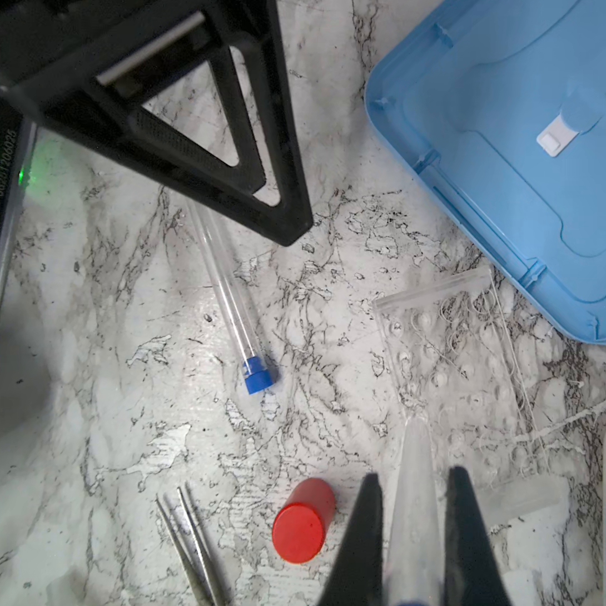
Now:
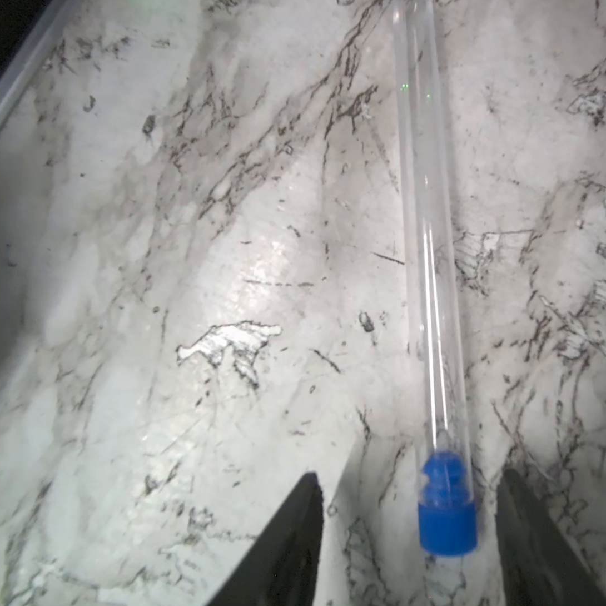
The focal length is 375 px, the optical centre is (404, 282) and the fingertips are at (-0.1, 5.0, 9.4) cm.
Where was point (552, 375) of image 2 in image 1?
[295, 309]
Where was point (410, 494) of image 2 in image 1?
[246, 381]
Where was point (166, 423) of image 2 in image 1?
[132, 393]
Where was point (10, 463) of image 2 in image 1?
[68, 437]
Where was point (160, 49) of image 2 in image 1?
[68, 228]
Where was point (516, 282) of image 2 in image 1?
[270, 275]
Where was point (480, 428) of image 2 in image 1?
[269, 343]
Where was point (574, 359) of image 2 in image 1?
[302, 299]
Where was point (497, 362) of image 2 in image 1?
[270, 313]
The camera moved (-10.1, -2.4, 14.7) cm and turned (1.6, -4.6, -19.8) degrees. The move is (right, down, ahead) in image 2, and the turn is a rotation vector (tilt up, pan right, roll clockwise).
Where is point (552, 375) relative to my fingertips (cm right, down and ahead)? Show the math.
In image 1: (295, 309)
Lens distortion: small
Without the rotation = (295, 309) rotated by (-1.6, 4.6, 19.8) degrees = (322, 286)
Disparity in x = 322 − 552 = -230 px
Pixels from centre = 322 − 404 = -82 px
Depth = (focal length × move right − pixels from centre × move ahead) / disparity = (375 × (-10.1) − (-82) × 14.7) / (-230) = (-3787.5 − (-1205.4)) / (-230) = -2582.1 / (-230) = 11.2 cm
Right of the camera ≈ 4.4 cm
Down from the camera ≈ 2.6 cm
From the fingertips = (right, down, depth) − fingertips = (4.4, 2.6, 11.2) − (-0.1, 5.0, 9.4) = (4.5, -2.4, 1.8) cm
Between the fingers? no
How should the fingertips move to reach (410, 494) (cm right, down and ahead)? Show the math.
In image 1: (246, 381)
Lens distortion: small
Without the rotation = (246, 381) rotated by (-1.6, 4.6, 19.8) degrees = (254, 336)
Disparity in y = 336 − 494 = -158 px
Pixels from centre = 336 − 282 = 54 px
Depth = (focal length × move down − pixels from centre × move ahead) / disparity = (375 × (-2.4) − 54 × 14.7) / (-158) = (-900 − 793.8) / (-158) = -1693.8 / (-158) = 10.7 cm
Right of the camera ≈ 0.2 cm
Down from the camera ≈ 5.7 cm
From the fingertips = (right, down, depth) − fingertips = (0.2, 5.7, 10.7) − (-0.1, 5.0, 9.4) = (0.3, 0.7, 1.3) cm
Between the fingers? maybe
